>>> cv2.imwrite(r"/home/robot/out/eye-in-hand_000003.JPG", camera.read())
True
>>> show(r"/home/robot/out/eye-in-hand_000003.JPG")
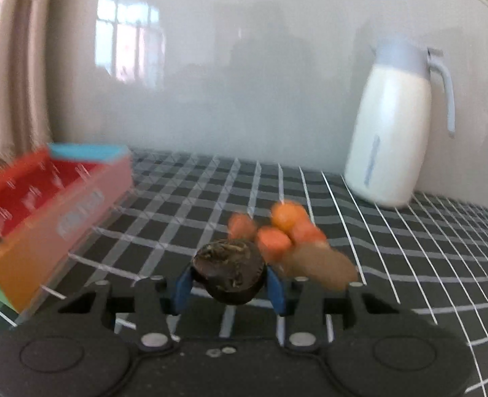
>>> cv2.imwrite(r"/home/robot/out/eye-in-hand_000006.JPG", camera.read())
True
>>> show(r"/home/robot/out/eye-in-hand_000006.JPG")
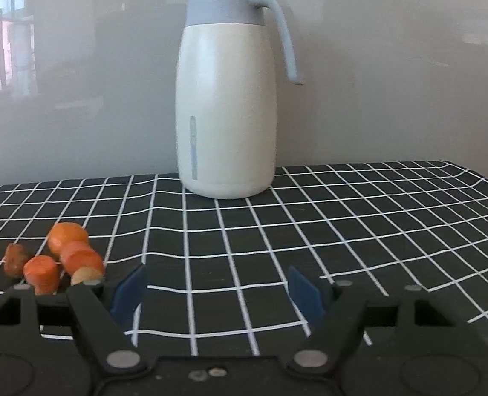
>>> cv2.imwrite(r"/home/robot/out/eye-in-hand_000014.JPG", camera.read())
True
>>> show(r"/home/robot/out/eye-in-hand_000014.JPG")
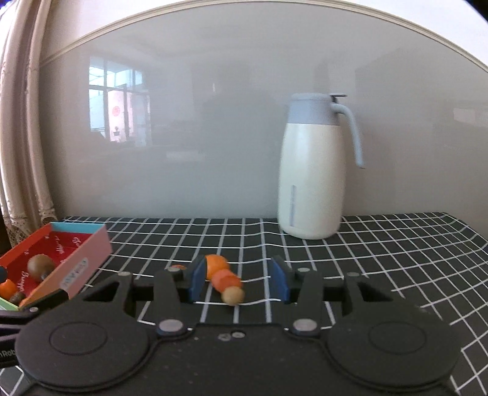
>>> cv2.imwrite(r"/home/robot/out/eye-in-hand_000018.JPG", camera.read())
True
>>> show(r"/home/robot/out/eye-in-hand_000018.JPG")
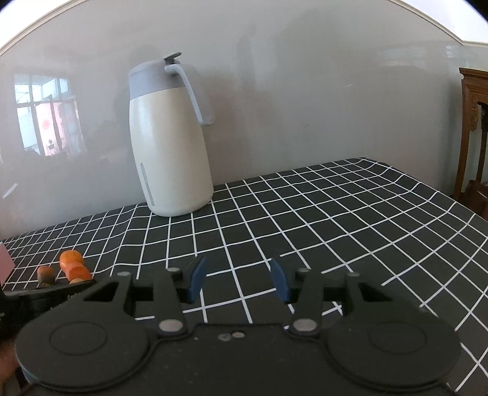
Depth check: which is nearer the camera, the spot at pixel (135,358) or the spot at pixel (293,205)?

The spot at pixel (135,358)

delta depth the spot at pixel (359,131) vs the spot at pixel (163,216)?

Around 13.3 centimeters

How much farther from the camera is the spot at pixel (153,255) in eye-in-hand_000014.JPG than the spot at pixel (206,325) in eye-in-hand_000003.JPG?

21.1 centimeters

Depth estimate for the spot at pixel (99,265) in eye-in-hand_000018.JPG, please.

Around 27.1 centimeters

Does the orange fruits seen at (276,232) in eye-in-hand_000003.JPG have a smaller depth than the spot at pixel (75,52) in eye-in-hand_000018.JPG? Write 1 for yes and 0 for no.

1

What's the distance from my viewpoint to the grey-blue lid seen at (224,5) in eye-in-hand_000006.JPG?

Around 29.9 centimeters

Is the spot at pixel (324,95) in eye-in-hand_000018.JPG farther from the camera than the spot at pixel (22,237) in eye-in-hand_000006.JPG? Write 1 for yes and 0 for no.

1

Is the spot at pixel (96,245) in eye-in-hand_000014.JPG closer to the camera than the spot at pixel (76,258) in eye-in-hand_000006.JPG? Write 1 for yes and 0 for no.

0

